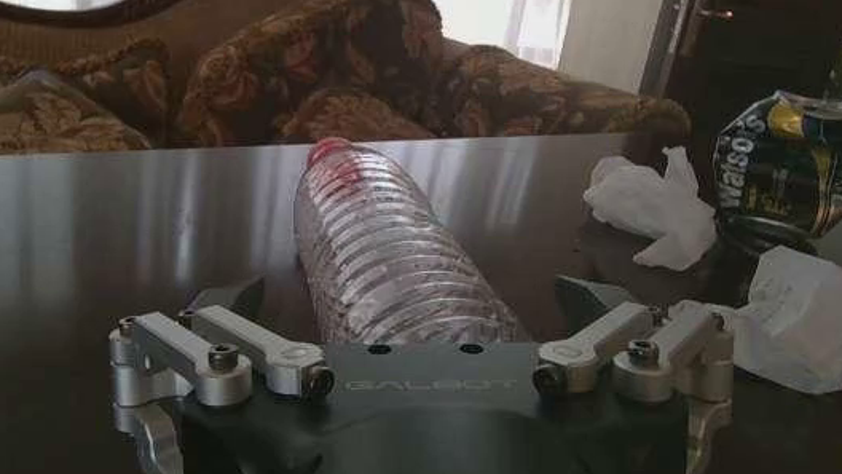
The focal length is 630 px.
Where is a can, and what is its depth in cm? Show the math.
Position in the image: (796, 166)
Edge pixels: (784, 92), (807, 245)
Apparent size = sqrt((807 - 784)**2 + (245 - 92)**2) = 155 px
Physical size ~ 10.9 cm
Distance = focal length * physical size / apparent size = 630 * 10.9 / 155 = 44.3 cm
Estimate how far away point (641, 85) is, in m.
2.25
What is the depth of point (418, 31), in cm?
165.5
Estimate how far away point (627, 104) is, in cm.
132.1
